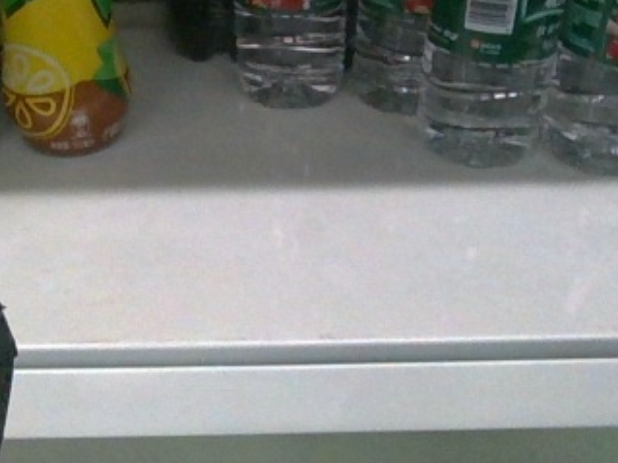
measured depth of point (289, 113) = 46 centimeters
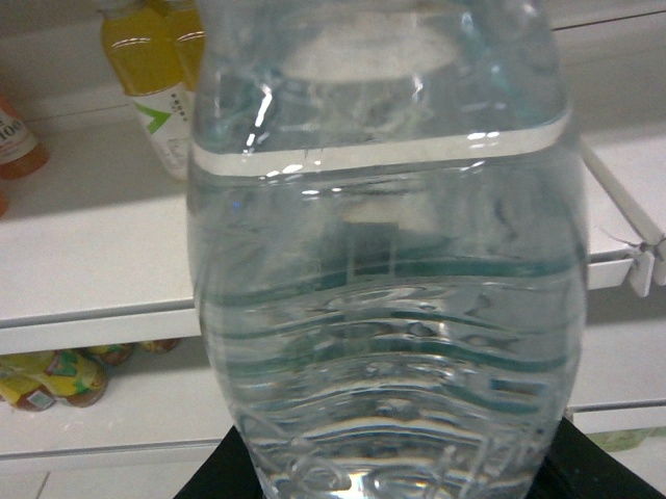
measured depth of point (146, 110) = 39 centimeters
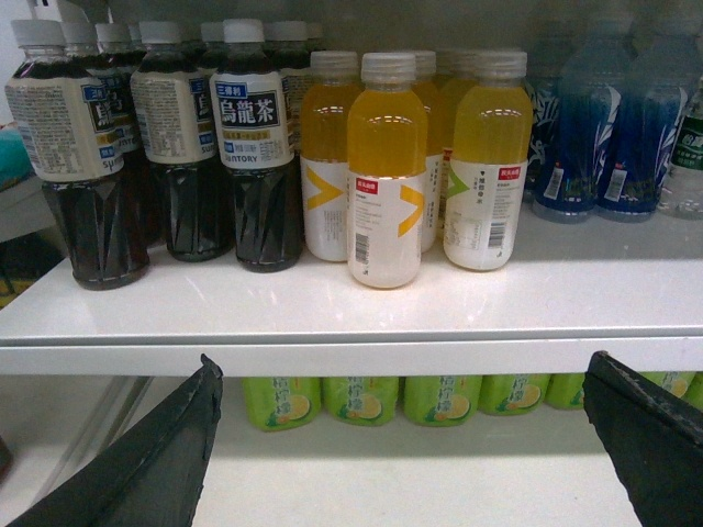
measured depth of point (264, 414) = 53 centimeters
